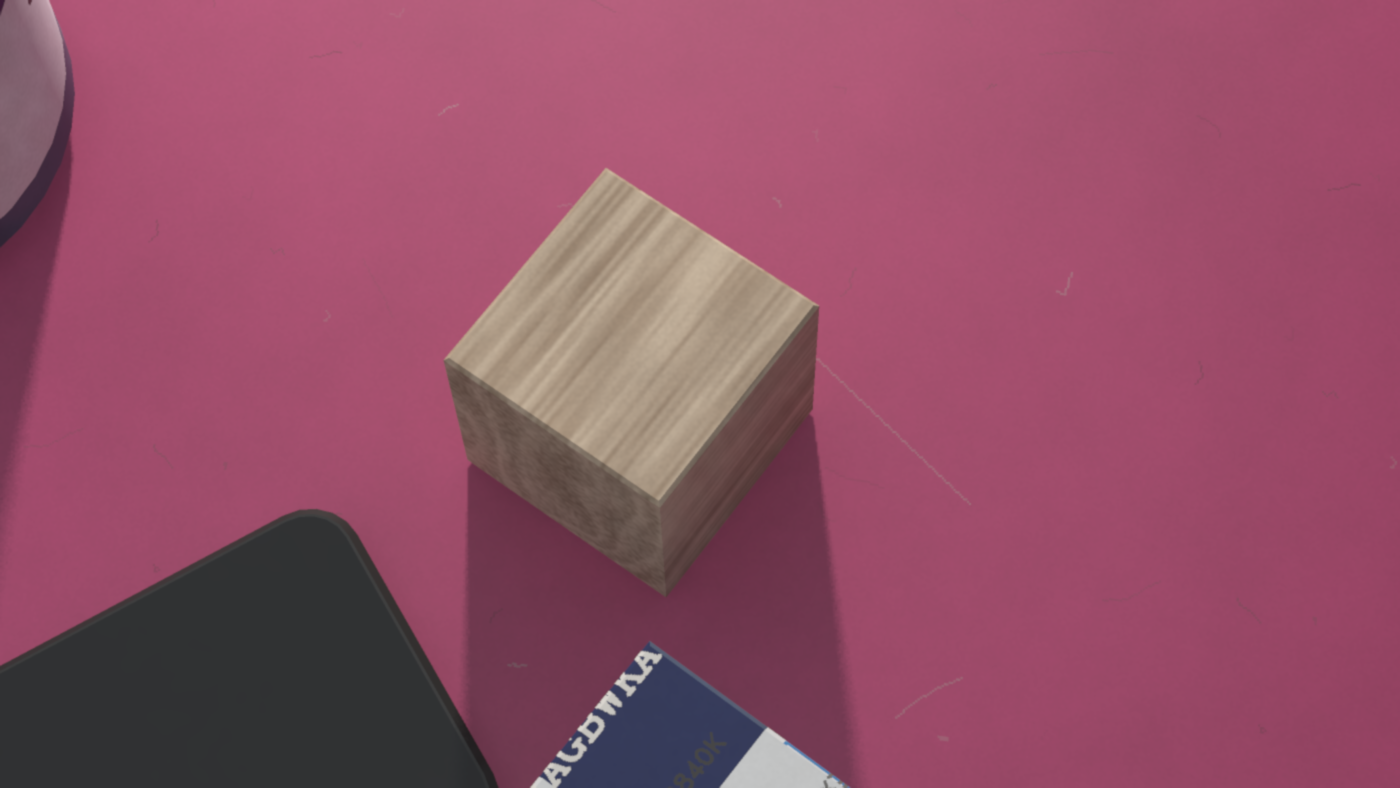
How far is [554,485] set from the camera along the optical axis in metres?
0.45

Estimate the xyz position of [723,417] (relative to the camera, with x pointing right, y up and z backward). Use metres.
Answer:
(0.004, -0.004, -0.429)

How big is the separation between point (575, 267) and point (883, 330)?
2.71 inches

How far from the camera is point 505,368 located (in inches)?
17.04

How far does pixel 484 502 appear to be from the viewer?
470mm

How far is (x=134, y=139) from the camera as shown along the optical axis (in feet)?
1.64

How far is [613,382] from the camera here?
43.2cm

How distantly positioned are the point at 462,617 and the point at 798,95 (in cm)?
11.8

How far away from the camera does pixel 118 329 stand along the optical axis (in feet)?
1.59

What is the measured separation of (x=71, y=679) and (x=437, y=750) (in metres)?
0.06

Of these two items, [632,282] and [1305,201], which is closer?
[632,282]

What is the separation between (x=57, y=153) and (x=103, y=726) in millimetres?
109

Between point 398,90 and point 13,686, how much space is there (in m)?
0.13

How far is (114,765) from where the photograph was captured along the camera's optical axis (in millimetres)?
444

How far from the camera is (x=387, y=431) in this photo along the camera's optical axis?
0.48 metres

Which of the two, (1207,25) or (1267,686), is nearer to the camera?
(1267,686)

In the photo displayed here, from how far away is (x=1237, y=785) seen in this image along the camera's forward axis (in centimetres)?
44.8

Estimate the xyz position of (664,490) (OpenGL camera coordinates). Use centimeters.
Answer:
(-0.6, -1.5, -42.4)

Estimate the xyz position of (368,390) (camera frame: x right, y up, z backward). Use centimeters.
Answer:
(-5.9, 0.1, -47.9)

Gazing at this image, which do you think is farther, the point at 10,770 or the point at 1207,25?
the point at 1207,25

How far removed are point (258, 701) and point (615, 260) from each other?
0.10m
